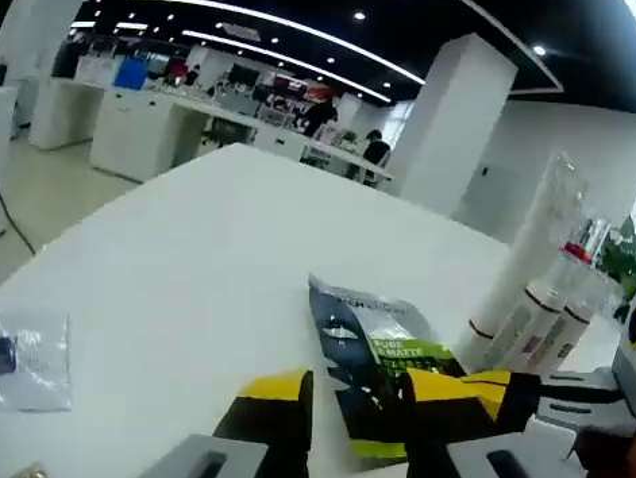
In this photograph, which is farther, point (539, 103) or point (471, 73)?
point (539, 103)

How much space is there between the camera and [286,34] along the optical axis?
432.9 cm

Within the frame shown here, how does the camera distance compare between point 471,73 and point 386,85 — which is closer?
point 471,73

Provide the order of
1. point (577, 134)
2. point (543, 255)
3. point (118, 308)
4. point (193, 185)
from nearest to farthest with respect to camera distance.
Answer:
point (118, 308)
point (543, 255)
point (193, 185)
point (577, 134)

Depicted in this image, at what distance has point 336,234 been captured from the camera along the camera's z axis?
38.3 centimetres

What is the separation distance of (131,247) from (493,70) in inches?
124.03

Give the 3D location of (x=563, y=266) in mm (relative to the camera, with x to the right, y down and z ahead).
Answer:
(170, 20, 144)

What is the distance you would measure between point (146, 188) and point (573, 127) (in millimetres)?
3422

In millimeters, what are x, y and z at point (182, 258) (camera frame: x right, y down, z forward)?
(-105, 15, 204)

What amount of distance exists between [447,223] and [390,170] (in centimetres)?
213.3

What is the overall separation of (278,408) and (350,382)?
0.071 meters

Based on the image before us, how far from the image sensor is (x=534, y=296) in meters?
0.148

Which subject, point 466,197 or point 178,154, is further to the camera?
point 466,197

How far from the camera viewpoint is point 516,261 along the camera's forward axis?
0.167 metres

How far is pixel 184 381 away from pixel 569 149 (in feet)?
10.791

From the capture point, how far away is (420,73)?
3823 millimetres

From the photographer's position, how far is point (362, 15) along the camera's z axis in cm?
287.0

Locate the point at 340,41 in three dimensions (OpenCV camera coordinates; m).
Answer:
(0.265, -3.165, 3.777)

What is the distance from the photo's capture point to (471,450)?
5.0cm

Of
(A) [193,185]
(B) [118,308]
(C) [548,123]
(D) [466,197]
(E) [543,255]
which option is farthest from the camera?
(D) [466,197]

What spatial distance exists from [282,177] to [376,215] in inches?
8.35

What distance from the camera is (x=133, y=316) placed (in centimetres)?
13.3

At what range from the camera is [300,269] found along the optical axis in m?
0.259
